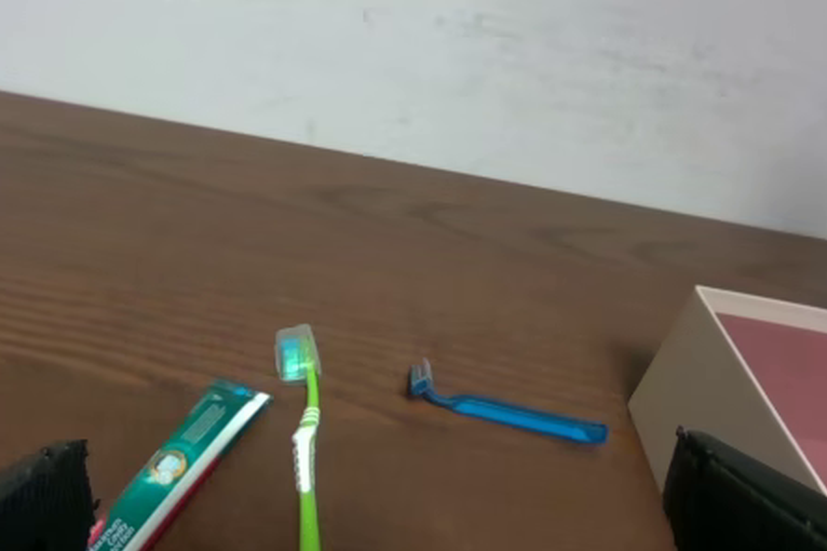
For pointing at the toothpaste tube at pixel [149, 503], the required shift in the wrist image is down.
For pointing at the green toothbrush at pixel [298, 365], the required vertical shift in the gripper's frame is down.
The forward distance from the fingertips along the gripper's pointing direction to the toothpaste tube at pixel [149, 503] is 101 mm.
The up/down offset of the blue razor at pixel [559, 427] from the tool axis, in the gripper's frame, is 158 mm down.
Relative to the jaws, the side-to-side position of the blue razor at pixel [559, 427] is 105 mm right.
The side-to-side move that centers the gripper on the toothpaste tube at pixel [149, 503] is 86 mm left.
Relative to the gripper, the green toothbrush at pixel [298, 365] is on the left.
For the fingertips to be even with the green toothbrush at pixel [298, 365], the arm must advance 200 mm.
